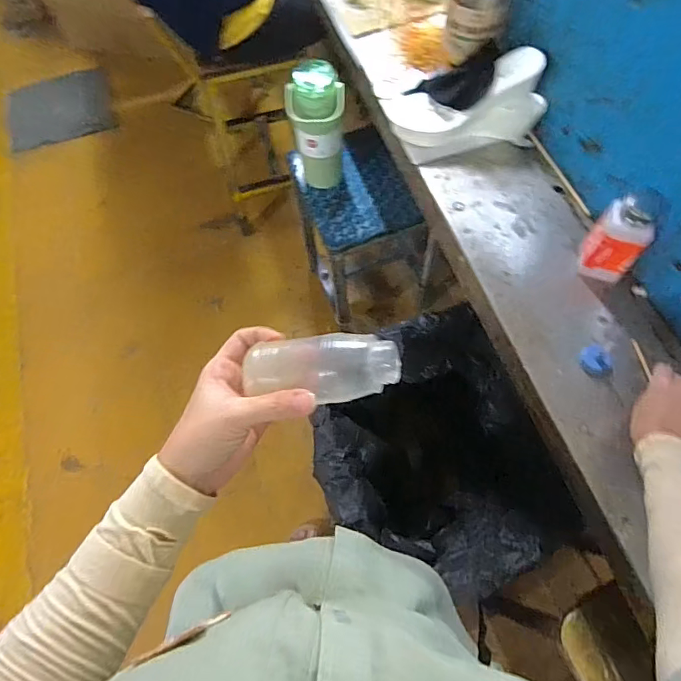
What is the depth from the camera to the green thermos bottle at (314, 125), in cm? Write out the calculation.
Opposite edges: (314, 59), (314, 188)
Physical size across the line of sight ≈ 26.6 cm
Size in pixels = 188 - 59 = 129 px
Focal length ≈ 480 px
Distance = focal length · physical size / size in pixels = 480 · 26.6 / 129 = 99.0 cm
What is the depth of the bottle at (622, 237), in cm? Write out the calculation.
Opposite edges: (653, 194), (584, 277)
Physical size across the line of sight ≈ 14.0 cm
Size in pixels = √((653 - 584)² + (277 - 194)²) = 108 px
Distance = focal length · physical size / size in pixels = 480 · 14.0 / 108 = 62.2 cm
